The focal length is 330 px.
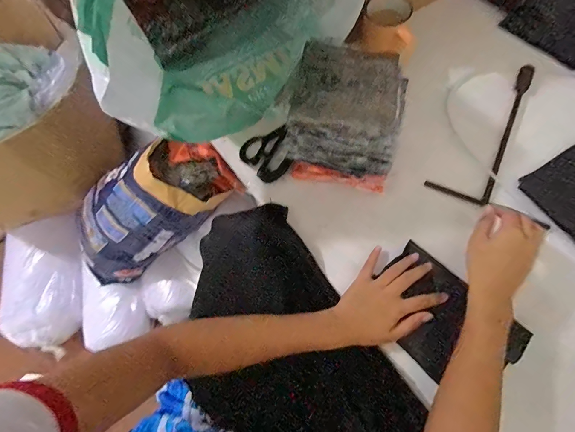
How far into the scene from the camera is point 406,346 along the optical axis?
16.91 inches

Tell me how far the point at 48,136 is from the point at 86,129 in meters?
0.159

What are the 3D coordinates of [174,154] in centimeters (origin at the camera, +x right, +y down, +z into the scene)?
(-31.0, -16.9, 91.0)

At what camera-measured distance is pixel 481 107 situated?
0.570 meters

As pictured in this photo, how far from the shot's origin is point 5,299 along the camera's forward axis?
128.9 centimetres

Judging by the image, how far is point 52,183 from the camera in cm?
168.8

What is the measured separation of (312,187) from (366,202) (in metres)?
0.090

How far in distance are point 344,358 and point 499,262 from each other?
25.6 cm

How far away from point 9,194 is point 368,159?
73.84 inches

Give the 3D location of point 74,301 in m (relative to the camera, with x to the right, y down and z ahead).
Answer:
(-0.820, 0.328, 1.281)

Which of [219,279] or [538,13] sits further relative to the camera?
[538,13]

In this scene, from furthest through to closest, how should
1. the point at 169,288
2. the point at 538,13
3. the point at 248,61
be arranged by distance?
the point at 169,288, the point at 538,13, the point at 248,61

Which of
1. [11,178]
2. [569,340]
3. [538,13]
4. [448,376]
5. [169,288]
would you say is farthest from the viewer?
[11,178]

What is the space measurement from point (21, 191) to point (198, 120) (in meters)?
1.680

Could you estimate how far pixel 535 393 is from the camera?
40.7 centimetres

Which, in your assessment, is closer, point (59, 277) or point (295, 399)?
point (295, 399)

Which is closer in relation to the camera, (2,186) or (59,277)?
(59,277)

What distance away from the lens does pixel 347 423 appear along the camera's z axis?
46.6 centimetres

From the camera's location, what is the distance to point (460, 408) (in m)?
0.333

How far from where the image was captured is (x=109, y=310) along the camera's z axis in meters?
1.226

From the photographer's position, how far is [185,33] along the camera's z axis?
0.536 metres

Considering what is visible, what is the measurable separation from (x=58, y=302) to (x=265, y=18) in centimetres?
127.4

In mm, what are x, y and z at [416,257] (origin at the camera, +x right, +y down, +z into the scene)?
(181, 58, 467)
